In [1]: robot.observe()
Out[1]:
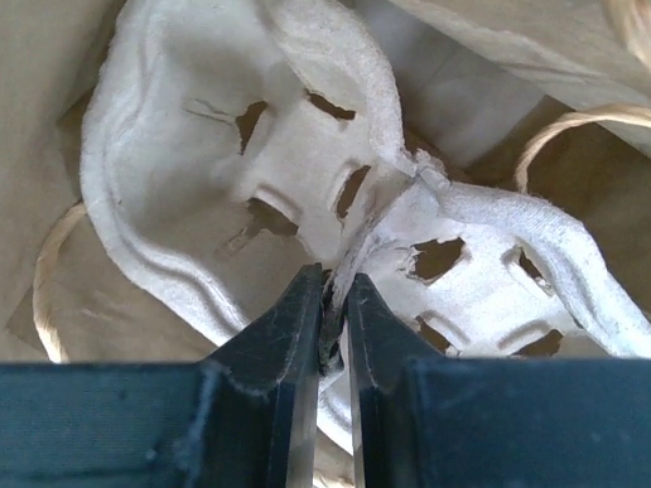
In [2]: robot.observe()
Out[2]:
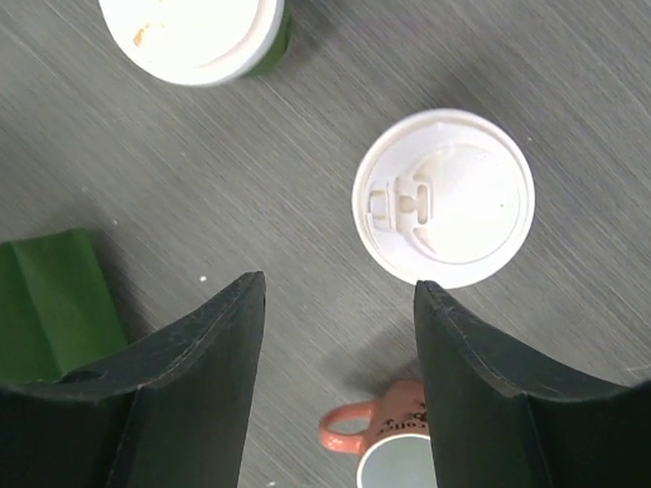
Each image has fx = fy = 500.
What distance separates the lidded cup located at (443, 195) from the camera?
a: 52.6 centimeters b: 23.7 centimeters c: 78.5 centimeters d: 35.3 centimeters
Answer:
b: 23.7 centimeters
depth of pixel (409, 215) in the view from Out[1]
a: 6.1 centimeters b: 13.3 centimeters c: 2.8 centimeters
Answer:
b: 13.3 centimeters
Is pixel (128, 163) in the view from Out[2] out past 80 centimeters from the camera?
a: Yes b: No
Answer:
b: No
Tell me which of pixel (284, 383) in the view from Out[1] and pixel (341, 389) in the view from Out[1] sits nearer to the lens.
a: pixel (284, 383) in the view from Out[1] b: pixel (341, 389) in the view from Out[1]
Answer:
a: pixel (284, 383) in the view from Out[1]
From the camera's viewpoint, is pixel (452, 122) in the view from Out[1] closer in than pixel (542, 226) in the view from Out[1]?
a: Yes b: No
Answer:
b: No
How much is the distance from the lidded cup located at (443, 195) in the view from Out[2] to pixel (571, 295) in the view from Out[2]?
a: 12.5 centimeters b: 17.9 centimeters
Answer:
b: 17.9 centimeters
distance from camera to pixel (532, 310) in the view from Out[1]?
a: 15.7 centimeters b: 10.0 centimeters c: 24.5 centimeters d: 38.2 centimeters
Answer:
a: 15.7 centimeters
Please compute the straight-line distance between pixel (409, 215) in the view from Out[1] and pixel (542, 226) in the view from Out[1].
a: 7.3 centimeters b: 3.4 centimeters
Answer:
b: 3.4 centimeters
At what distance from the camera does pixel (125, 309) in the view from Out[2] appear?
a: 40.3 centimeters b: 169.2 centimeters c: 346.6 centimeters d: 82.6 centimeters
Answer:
a: 40.3 centimeters
